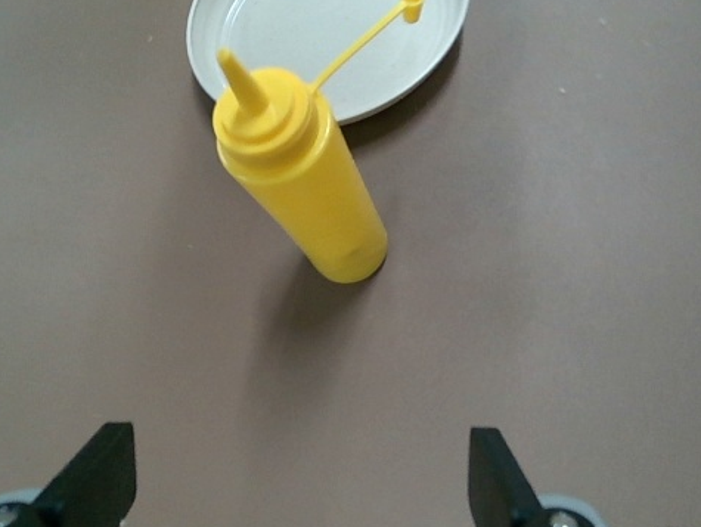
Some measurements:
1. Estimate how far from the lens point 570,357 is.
Approx. 29.6 centimetres.
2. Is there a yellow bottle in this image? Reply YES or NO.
YES.
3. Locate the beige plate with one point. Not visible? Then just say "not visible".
329,5
